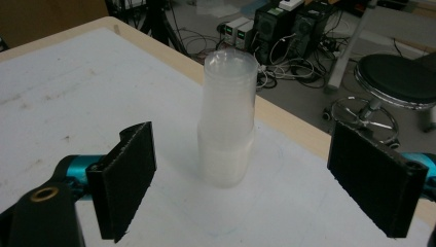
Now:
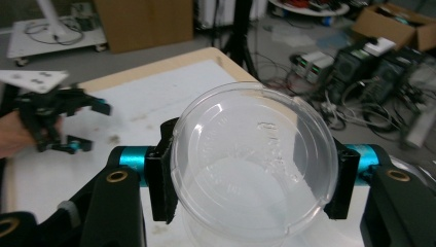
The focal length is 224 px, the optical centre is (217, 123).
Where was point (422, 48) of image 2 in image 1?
[330, 2]
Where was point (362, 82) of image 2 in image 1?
[283, 39]
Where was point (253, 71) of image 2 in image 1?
[180, 47]
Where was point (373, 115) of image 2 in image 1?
[299, 69]
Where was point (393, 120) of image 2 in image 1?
[316, 70]
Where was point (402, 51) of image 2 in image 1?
[312, 4]
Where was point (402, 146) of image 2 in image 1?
[326, 91]
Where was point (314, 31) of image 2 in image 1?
out of view
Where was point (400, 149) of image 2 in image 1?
[325, 94]
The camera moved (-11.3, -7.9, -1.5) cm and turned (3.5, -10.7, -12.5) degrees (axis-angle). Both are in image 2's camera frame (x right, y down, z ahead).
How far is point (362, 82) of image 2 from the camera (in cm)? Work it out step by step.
In image 1: (283, 39)
Lens distortion: small
Without the rotation = (283, 39) rotated by (-3.5, 10.7, 12.5) degrees = (346, 70)
Parallax in x = 346 - 362 = -16 px
Pixels from centre = 346 - 217 = 129 px
Depth = (focal length * move right - pixels from centre * move ahead) / parallax = (224 * (-11.3) - 129 * (-1.5)) / (-16) = (-2531.2 - (-193.5)) / (-16) = -2337.7 / (-16) = 146.1 cm
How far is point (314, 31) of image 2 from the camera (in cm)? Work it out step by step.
In image 1: out of view, so can't triangulate
Depth by eye ≈ 242.8 cm
